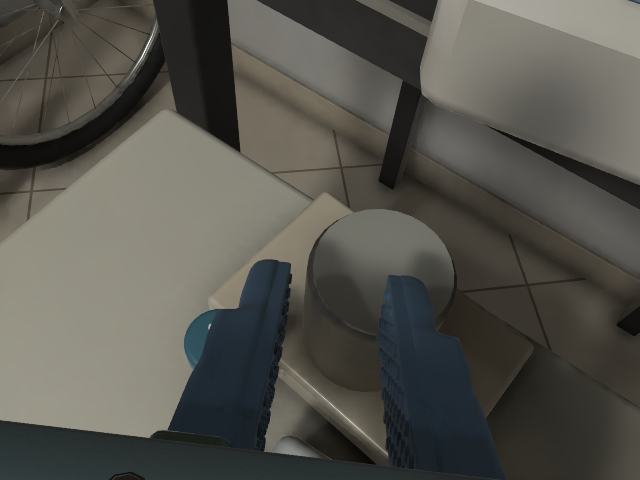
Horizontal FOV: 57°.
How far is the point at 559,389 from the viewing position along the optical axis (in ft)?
0.860

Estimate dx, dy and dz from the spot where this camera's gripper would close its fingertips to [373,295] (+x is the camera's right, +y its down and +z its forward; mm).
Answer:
(13, 2, 31)

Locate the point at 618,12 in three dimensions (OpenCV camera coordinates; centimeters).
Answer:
(6.3, -4.8, 12.3)

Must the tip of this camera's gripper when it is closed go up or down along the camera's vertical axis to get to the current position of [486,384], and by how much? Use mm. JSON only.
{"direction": "down", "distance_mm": 43}

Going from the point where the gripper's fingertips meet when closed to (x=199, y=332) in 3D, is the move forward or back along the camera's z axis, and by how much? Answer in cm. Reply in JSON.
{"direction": "forward", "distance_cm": 3.8}

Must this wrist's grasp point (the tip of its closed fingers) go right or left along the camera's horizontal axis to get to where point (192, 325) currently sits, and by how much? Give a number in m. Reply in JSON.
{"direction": "left", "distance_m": 0.048}

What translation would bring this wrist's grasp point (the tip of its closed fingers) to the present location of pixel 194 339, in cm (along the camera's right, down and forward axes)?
(-4.7, 1.7, 3.6)

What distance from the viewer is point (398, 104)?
95.4 centimetres

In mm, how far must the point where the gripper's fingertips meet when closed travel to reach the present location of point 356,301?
31

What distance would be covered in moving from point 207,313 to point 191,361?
0.057 feet

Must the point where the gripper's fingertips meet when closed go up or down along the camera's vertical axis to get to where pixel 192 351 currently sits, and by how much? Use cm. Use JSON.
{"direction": "down", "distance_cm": 2.1}

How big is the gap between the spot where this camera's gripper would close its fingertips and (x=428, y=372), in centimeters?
5.0

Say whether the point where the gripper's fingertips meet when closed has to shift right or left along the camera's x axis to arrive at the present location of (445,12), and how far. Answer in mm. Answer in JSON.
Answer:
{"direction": "right", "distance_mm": 25}

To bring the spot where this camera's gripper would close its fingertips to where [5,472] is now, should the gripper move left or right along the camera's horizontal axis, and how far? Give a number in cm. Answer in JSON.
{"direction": "left", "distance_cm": 4.0}

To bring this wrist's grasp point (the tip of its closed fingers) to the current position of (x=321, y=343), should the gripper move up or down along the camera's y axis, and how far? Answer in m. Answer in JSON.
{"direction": "down", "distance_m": 0.021}

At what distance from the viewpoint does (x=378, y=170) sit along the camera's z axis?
3.777 feet

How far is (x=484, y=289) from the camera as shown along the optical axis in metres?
1.032

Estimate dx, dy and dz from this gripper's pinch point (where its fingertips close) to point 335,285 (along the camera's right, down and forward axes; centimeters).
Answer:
(0.1, -0.1, 3.2)

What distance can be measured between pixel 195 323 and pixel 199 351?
1.0 centimetres
